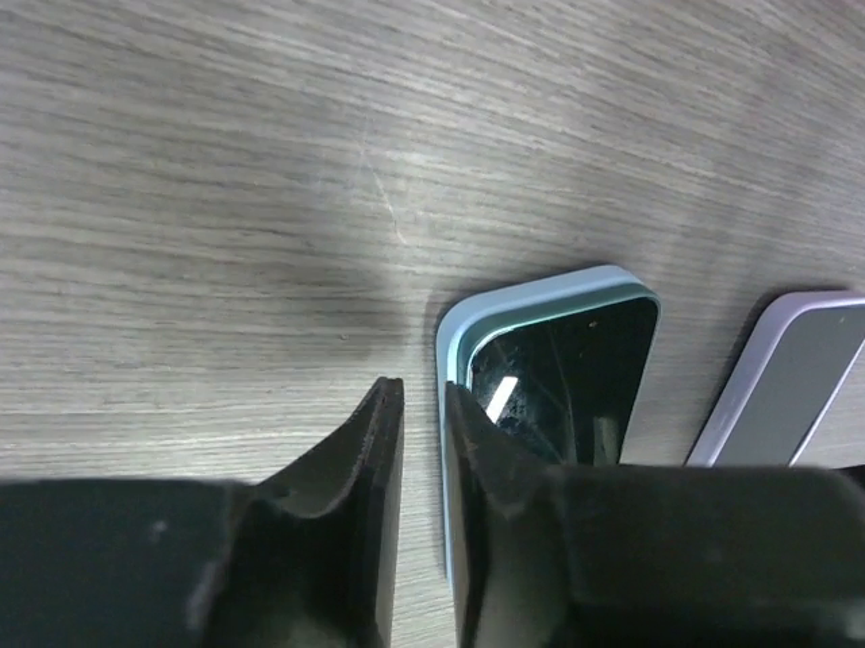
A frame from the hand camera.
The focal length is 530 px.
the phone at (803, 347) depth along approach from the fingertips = 6.1 cm.
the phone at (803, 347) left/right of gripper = Right.
